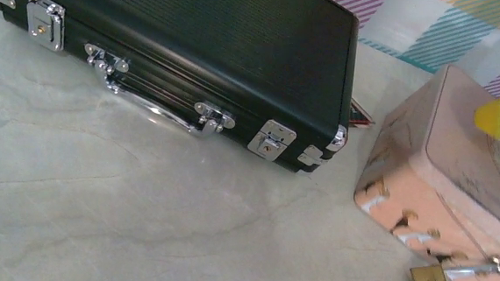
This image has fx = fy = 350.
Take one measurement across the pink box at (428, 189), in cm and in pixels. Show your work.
Real span ≈ 18.2 cm
Opposite edges: (428, 82), (428, 258)
Span in the image = 258 − 82 = 176 px
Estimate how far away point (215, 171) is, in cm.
29.5
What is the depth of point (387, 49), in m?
0.529
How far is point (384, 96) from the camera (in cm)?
44.8
